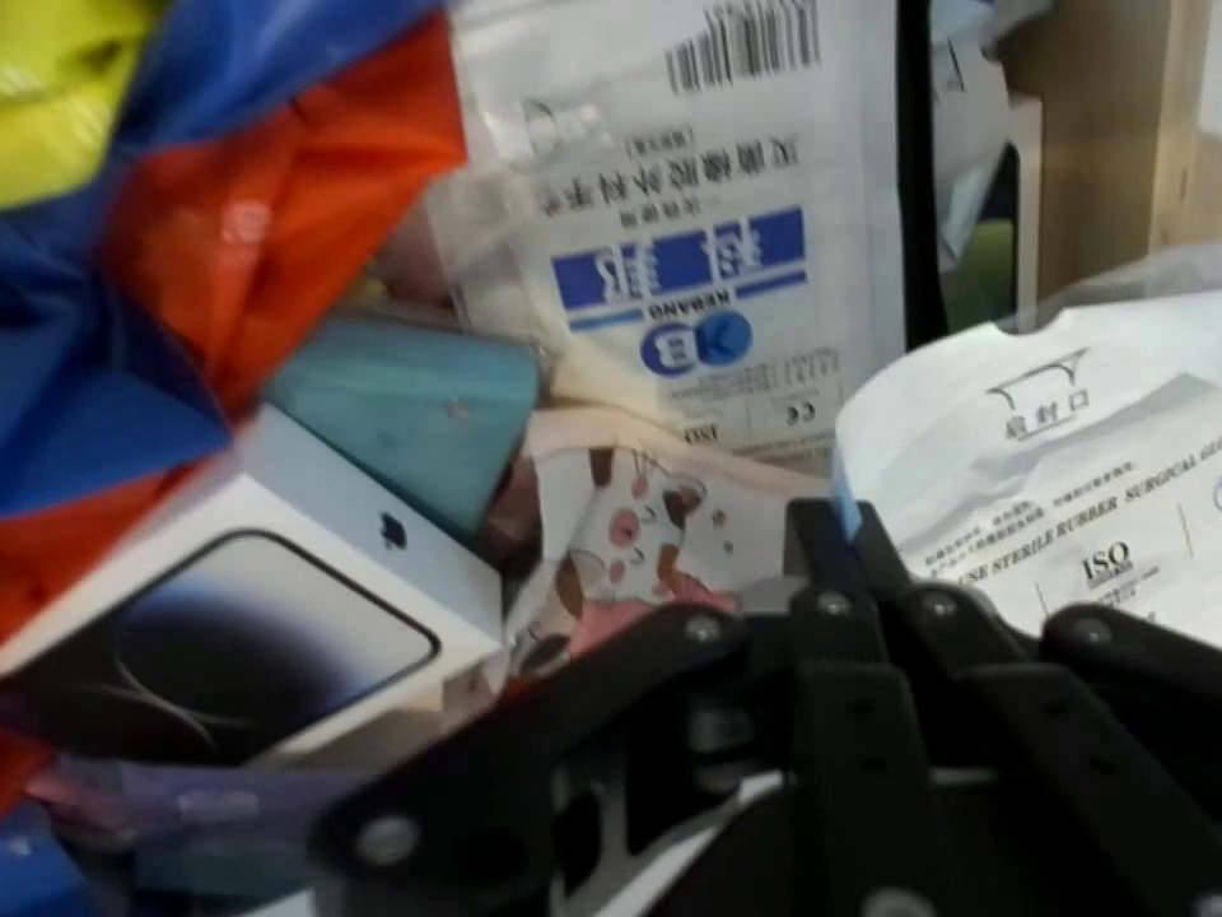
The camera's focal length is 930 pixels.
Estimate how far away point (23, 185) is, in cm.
18.1
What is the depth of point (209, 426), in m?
0.216
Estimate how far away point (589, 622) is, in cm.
30.2
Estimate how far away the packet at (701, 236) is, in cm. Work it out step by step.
Actual size ≈ 13.7 cm
Edges: (435, 236), (899, 236)
Size in the image = 899 - 435 = 464 px
Depth = focal length × actual size / size in the image = 930 × 13.7 / 464 = 27.5 cm
